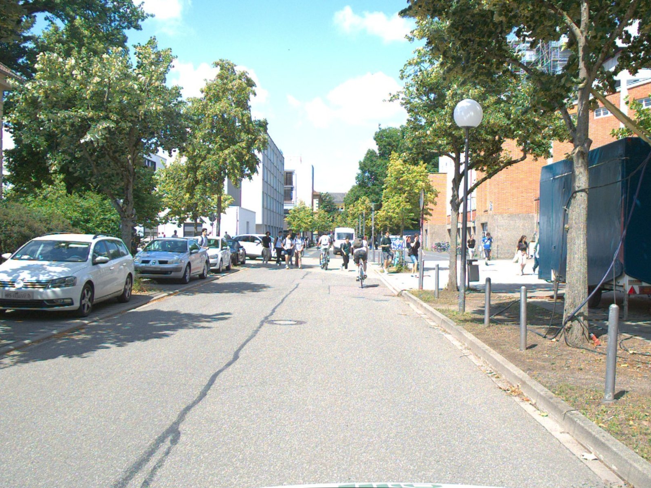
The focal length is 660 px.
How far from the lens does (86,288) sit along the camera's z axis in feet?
40.8

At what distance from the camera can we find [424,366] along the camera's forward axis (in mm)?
8146

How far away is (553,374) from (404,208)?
25.0m

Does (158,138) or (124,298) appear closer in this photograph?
(124,298)

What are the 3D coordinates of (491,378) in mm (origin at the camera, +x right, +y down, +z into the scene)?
(1893, 1462, 7416)

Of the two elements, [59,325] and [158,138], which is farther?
[158,138]

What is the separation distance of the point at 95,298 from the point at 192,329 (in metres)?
2.83

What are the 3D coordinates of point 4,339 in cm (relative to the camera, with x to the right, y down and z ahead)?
(-474, 135, 996)

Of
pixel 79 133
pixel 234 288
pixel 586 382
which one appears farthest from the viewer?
pixel 234 288

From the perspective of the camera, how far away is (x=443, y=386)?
22.8 ft

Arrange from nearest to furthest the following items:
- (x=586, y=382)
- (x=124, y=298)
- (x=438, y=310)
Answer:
(x=586, y=382) < (x=438, y=310) < (x=124, y=298)

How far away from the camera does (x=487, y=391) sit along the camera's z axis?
22.5 feet

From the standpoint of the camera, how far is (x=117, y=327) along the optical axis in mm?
11543

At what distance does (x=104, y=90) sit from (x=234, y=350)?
9977 mm

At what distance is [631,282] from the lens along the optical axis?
1108cm

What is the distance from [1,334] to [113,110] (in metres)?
7.40

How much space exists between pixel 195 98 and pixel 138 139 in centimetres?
1532

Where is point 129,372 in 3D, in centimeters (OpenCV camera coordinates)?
(-226, 142, 774)

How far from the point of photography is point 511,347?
8553 mm

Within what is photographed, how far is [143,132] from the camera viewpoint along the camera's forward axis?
59.4ft

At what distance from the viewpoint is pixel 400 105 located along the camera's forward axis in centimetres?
1864

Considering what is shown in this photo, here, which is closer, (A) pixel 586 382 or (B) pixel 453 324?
(A) pixel 586 382

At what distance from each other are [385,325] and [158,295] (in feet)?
24.1
